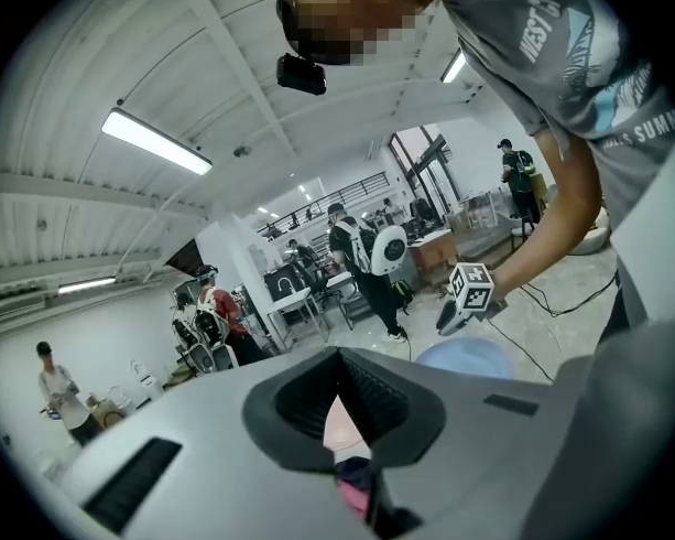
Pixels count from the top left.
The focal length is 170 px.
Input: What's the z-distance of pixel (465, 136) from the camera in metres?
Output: Roughly 2.62 meters from the viewpoint.
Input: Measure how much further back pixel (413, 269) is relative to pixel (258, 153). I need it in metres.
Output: by 0.77 meters
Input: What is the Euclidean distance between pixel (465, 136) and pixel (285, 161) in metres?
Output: Best guess: 4.04 meters.
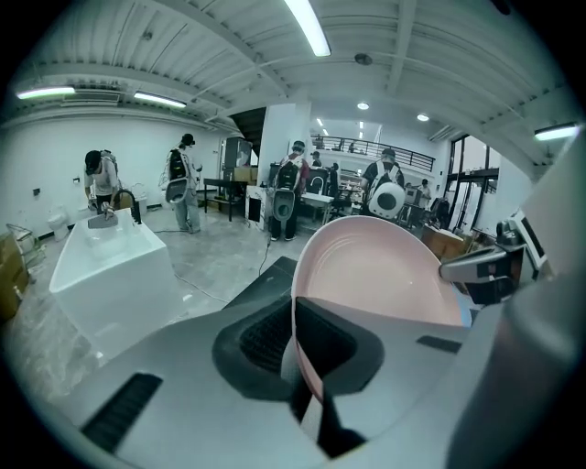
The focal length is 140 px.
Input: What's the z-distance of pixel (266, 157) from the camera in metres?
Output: Roughly 2.77 meters from the viewpoint.
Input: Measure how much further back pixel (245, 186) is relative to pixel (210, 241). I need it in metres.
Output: by 1.07 meters
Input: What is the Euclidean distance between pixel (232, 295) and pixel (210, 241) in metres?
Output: Best guess: 1.13 meters.
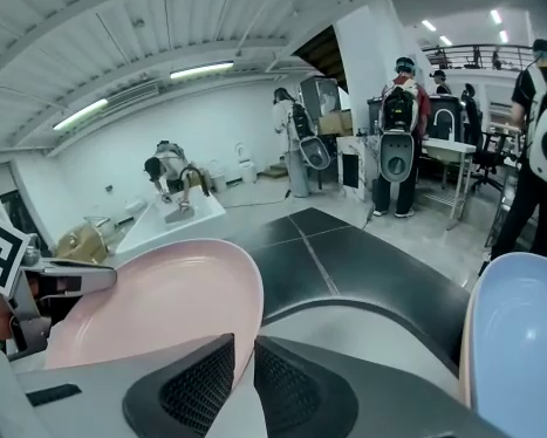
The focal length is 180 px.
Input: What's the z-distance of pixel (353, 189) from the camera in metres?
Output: Roughly 2.29 meters from the viewpoint.
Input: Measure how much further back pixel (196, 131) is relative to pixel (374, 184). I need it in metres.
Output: by 1.69 meters
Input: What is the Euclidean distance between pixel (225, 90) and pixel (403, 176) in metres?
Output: Best guess: 4.24 meters.
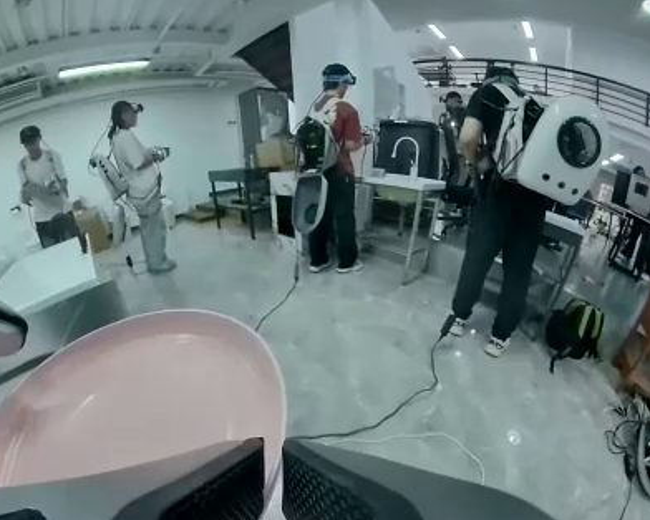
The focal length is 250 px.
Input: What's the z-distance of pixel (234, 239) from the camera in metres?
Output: Roughly 3.03 meters from the viewpoint.
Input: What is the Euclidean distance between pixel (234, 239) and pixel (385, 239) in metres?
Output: Best guess: 1.79 meters.
